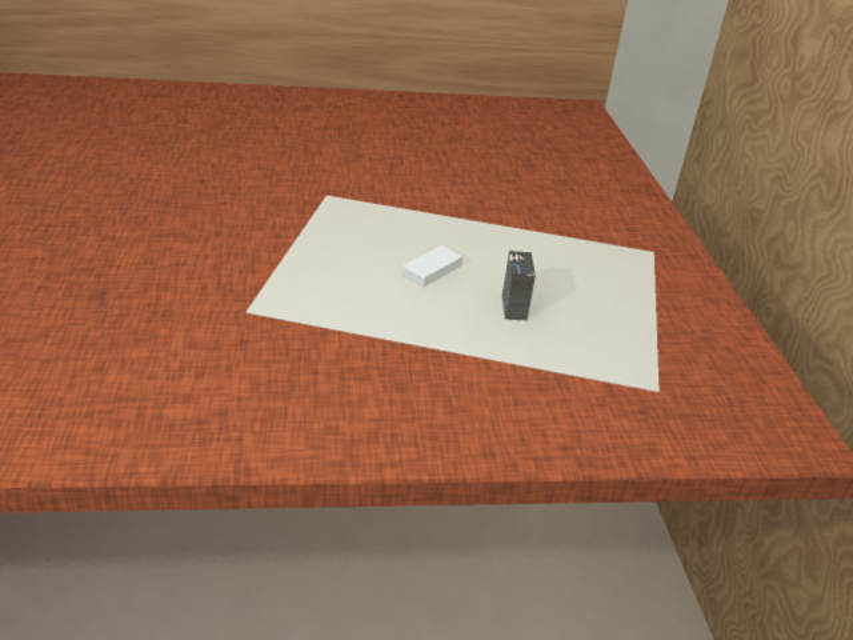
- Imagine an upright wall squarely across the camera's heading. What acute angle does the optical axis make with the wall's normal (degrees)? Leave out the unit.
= 35
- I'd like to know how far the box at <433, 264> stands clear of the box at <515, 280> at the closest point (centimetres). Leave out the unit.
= 6
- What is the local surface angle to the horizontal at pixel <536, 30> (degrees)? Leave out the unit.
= 90
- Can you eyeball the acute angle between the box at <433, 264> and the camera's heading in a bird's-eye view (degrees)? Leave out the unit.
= 37
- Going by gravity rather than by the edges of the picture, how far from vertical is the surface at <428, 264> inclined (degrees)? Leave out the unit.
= 89
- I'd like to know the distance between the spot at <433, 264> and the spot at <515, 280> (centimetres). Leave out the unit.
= 11
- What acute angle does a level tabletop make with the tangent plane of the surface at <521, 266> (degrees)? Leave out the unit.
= 1
